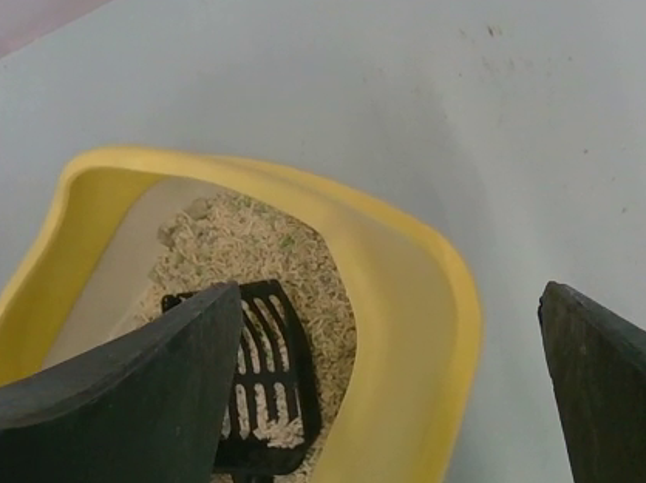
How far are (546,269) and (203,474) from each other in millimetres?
302

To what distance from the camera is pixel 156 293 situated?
469 millimetres

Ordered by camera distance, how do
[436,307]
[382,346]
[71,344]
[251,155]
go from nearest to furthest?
[382,346] → [436,307] → [71,344] → [251,155]

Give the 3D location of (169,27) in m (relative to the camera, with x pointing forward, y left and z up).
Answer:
(0.612, 0.150, 0.212)

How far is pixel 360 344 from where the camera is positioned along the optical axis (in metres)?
0.265

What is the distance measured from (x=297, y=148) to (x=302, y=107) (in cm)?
3.9

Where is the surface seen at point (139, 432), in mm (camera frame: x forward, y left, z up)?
(95, 27, -29)

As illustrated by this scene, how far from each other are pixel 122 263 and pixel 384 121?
8.61 inches

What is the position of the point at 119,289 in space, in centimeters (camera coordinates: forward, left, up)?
(45.8, 14.6, -3.4)

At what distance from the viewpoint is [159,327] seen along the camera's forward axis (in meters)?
0.113

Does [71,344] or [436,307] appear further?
[71,344]

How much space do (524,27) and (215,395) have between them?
401mm

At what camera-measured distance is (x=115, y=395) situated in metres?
0.087

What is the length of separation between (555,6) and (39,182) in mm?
500

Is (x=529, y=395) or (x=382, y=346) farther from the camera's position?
(x=529, y=395)

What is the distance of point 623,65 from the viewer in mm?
392

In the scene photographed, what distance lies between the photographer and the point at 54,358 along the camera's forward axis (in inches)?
16.96

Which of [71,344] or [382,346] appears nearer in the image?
[382,346]

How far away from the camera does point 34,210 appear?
608 mm

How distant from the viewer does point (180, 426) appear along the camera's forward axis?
11.0 cm

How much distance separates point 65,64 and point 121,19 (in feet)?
0.252

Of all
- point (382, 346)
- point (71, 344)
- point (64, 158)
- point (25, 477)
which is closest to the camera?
point (25, 477)

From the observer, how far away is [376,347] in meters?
0.263
